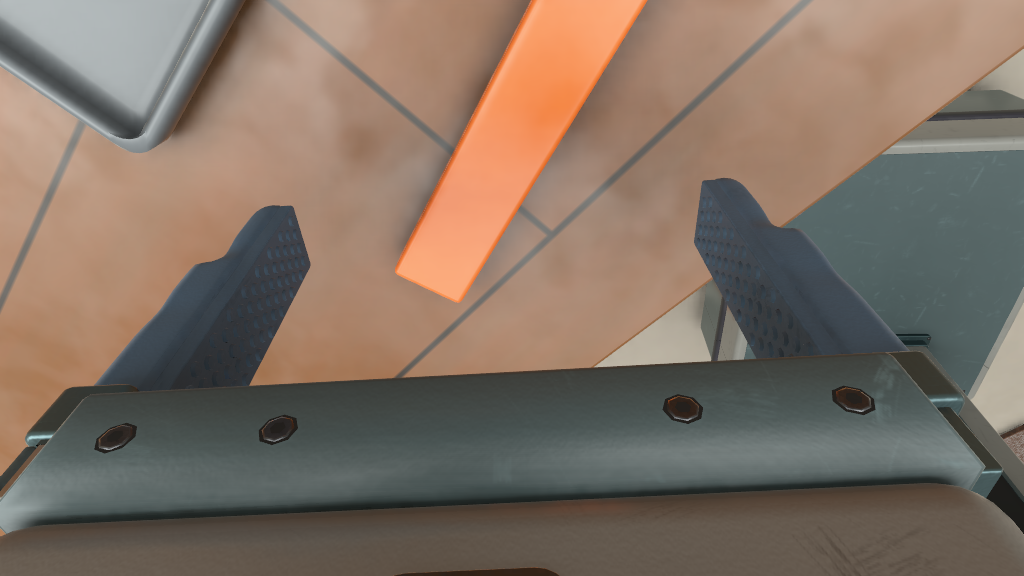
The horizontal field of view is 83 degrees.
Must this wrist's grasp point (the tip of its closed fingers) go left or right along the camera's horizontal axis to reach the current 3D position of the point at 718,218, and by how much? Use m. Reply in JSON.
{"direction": "right", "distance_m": 0.055}

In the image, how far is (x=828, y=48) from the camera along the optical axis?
0.163 meters

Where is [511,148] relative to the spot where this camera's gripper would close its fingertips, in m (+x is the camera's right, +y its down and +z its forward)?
(0.004, -0.023, 0.009)

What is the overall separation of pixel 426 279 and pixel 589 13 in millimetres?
98

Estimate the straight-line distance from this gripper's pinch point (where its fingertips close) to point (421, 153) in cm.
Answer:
4.4

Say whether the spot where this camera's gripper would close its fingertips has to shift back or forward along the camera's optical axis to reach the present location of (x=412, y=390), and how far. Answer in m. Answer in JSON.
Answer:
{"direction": "back", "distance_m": 0.086}

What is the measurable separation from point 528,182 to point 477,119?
2.4 centimetres

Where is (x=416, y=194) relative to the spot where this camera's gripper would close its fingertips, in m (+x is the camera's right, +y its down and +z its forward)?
(-0.029, -0.014, 0.033)

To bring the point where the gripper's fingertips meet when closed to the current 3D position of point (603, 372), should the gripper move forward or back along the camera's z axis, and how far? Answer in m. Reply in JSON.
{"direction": "back", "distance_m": 0.085}

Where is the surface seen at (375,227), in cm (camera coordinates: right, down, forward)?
(-4.8, -2.1, 20.4)

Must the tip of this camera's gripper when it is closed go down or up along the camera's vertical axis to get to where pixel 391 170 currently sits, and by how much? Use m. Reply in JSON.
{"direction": "up", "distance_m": 0.021}

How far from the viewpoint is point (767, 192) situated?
0.616ft

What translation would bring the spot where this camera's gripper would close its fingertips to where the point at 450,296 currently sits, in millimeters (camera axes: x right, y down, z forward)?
(-18, 21, 40)

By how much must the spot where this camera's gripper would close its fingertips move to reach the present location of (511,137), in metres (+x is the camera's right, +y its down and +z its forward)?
(0.004, -0.026, 0.007)

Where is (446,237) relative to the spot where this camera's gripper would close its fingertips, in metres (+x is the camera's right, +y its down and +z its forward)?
(-0.018, 0.001, 0.027)

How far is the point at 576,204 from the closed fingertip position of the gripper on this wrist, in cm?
4.2

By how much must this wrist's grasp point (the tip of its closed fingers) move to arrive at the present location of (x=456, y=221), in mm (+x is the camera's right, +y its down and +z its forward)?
(-14, -3, 23)

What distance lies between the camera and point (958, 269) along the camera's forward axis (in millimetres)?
880

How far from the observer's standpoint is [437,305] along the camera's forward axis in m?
0.221

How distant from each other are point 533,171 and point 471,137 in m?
0.021
